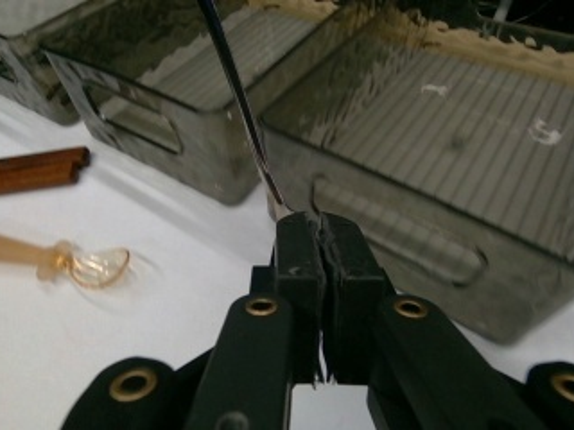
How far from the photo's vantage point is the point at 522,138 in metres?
0.283

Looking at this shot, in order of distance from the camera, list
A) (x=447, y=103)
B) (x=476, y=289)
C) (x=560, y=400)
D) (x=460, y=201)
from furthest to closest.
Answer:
(x=447, y=103) → (x=460, y=201) → (x=476, y=289) → (x=560, y=400)

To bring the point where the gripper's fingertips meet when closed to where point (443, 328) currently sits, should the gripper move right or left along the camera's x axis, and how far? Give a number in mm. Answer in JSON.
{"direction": "right", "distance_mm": 21}

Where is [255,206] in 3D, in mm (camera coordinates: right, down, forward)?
(-20, -5, 252)

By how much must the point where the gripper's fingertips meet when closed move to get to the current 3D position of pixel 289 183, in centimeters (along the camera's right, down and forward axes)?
(-0.4, -2.3, 9.2)

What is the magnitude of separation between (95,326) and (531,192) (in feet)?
0.896

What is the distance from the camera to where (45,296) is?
21.9cm

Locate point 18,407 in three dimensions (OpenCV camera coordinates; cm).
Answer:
(-13.0, 9.3, 18.3)

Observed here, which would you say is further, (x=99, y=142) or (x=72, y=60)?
(x=99, y=142)

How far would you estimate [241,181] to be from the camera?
0.244 meters

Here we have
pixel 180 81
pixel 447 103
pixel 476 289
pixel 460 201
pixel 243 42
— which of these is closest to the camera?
pixel 476 289

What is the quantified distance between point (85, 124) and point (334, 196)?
0.768ft

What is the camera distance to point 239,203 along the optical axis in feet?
0.835

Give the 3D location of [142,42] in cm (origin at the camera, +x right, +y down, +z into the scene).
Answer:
(-12.1, -14.6, 32.2)

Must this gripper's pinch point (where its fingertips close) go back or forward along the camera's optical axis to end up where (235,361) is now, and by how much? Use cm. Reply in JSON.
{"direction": "back", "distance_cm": 5.7}

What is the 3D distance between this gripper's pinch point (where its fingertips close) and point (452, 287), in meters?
0.103

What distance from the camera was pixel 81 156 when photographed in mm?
277

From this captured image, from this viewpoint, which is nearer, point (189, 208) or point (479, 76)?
point (189, 208)

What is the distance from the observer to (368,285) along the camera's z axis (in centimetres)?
7.3

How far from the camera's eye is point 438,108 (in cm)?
30.6

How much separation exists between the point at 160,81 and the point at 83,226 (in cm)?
16.2

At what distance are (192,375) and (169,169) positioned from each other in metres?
0.217

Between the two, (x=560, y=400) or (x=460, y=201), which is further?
(x=460, y=201)

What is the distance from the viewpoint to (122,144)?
27.9 centimetres

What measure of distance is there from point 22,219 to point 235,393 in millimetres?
269

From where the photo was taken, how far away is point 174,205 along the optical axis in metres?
0.256

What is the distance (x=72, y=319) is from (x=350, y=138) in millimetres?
214
